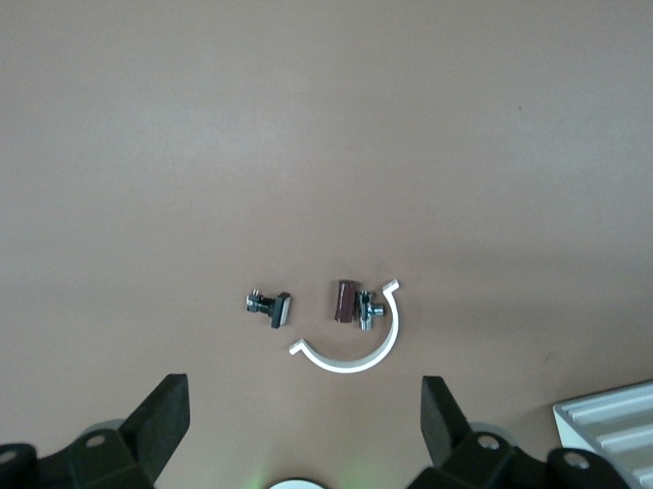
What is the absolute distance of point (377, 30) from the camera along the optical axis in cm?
55.2

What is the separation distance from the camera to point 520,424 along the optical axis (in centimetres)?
63.7

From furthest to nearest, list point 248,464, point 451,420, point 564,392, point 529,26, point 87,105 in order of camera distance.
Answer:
point 248,464
point 564,392
point 87,105
point 529,26
point 451,420

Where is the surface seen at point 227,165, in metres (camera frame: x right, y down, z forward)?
(-0.154, -0.125, 0.592)

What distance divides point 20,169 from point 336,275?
51.4 centimetres

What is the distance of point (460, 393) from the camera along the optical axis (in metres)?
0.633

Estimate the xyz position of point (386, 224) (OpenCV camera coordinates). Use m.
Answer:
(0.085, -0.036, 0.595)

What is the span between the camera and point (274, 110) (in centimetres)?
57.6

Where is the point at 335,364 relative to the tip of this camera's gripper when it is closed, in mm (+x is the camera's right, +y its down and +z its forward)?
(19, 120, 460)

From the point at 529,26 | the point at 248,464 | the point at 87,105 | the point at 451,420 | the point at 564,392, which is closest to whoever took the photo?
the point at 451,420

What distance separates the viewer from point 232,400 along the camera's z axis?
65.2cm

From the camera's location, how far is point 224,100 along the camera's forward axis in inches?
22.70

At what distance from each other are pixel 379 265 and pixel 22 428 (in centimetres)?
67.0

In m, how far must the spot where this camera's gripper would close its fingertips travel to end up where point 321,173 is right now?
0.457

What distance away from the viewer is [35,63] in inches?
22.83

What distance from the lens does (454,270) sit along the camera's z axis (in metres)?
0.602

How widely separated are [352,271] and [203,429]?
14.58 inches

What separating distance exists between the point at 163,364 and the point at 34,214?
31.2 cm

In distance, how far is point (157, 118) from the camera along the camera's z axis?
58.5cm

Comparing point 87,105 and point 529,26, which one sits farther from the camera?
point 87,105

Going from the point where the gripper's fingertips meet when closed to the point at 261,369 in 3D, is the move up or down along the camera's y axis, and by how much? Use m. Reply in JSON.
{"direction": "down", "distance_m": 0.133}

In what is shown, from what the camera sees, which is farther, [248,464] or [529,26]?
[248,464]

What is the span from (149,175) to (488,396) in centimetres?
63.5

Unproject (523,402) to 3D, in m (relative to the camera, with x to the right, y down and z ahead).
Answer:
(0.312, 0.248, 0.631)

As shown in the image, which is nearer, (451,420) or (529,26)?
(451,420)

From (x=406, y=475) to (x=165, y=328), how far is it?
469 millimetres

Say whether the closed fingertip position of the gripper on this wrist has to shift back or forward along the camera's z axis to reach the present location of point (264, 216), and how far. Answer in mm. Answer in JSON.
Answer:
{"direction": "forward", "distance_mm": 437}
